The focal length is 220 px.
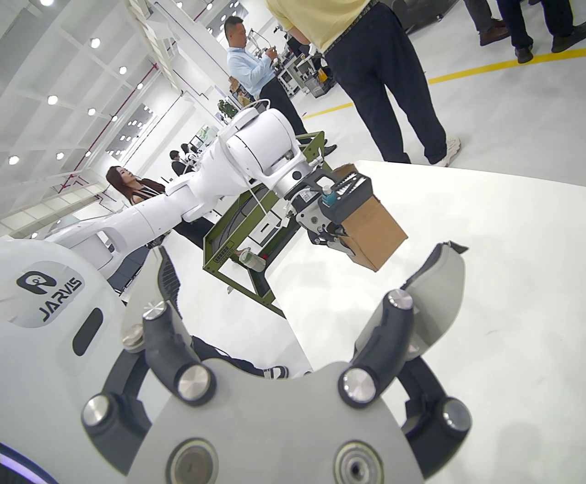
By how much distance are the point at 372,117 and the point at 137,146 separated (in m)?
6.177

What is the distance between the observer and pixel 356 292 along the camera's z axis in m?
0.541

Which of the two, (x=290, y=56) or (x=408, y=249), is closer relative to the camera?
(x=408, y=249)

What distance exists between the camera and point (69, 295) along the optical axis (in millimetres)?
237

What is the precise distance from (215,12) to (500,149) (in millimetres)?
6613

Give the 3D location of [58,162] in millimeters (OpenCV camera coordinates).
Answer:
(-4877, -1461, 4489)

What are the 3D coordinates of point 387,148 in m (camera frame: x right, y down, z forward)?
(0.613, -0.486, 1.281)

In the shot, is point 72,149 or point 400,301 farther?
point 72,149

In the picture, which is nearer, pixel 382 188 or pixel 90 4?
pixel 382 188

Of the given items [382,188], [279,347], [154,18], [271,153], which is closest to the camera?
[271,153]

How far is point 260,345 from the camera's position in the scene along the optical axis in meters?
1.553

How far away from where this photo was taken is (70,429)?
18.3cm

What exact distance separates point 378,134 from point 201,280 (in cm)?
281.9

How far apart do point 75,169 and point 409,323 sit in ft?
23.738

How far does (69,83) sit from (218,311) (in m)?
4.855

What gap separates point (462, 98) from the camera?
4.819 ft

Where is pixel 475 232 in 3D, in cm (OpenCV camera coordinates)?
(38.0, 0.6, 41.0)

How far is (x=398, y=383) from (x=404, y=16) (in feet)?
12.823

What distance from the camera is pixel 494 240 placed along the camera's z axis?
1.240 ft

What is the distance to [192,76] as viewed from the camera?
554.7 centimetres

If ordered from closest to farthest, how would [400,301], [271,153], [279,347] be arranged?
[400,301], [271,153], [279,347]

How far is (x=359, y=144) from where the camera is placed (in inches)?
85.19

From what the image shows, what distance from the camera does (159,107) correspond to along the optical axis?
5.707 meters
